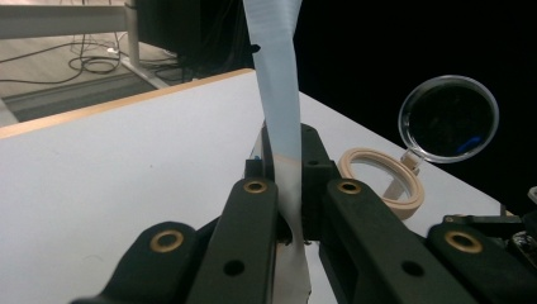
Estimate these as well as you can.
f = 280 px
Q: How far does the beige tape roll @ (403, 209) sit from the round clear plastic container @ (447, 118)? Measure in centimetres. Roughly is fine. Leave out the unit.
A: 11
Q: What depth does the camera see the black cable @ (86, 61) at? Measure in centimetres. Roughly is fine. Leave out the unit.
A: 180
